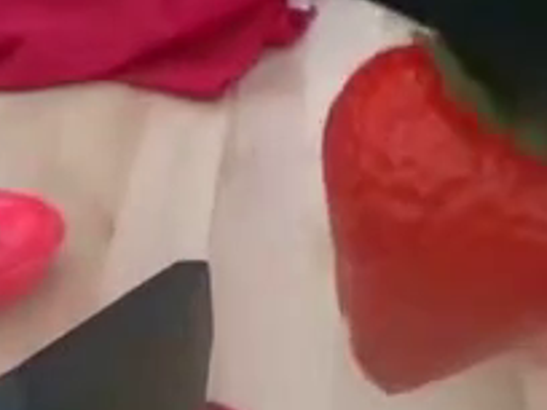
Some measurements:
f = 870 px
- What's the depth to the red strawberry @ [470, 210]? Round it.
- 9 cm
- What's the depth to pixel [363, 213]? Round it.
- 10 cm
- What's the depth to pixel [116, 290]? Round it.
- 40 cm
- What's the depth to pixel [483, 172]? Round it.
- 9 cm
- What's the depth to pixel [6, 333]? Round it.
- 39 cm
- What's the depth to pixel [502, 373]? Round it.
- 36 cm
